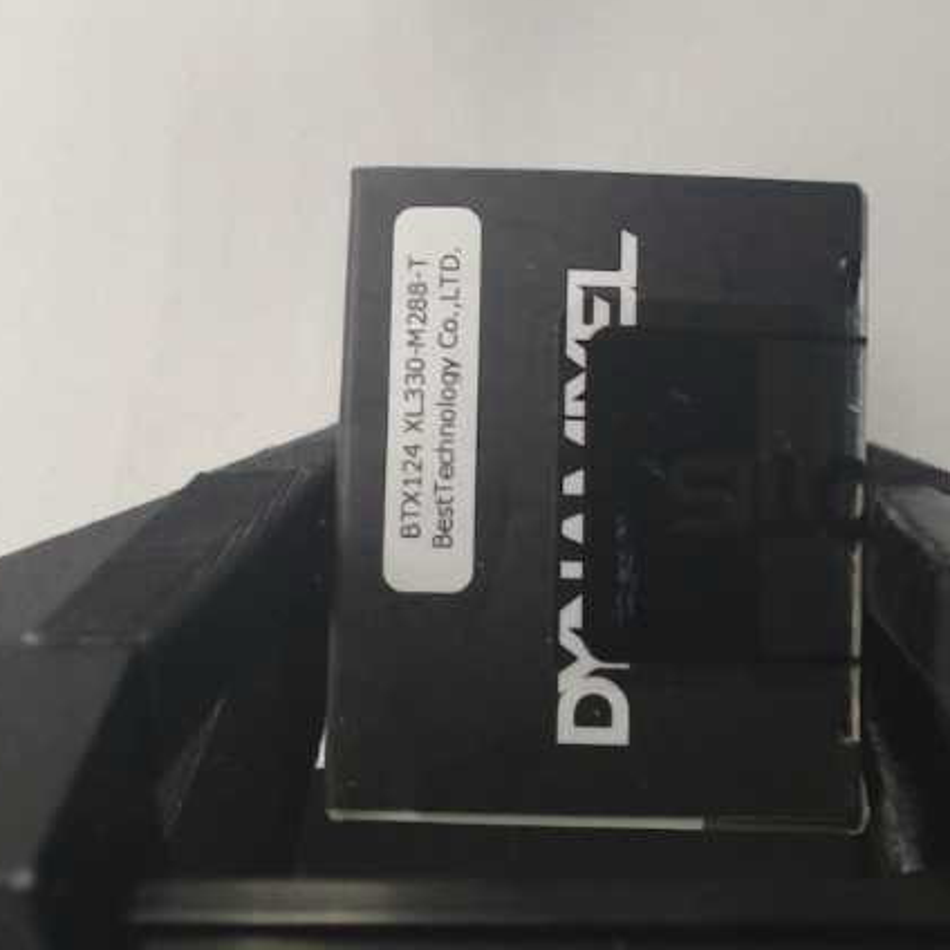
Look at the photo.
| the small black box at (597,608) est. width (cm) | 4.5 |
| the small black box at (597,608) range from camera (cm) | 12.8 |
